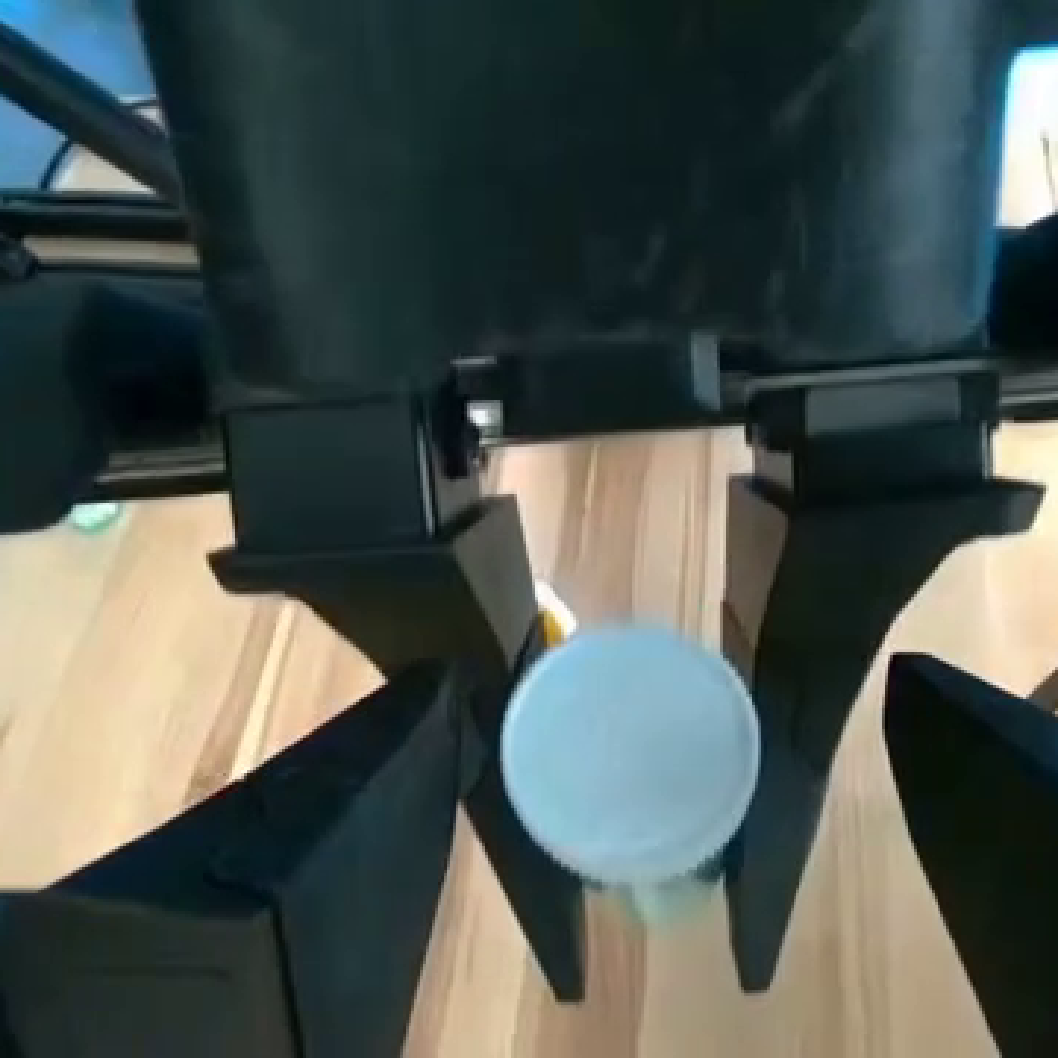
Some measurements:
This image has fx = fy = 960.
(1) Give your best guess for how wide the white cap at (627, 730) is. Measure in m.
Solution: 0.027m
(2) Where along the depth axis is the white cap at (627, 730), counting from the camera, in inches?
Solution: 3.9in
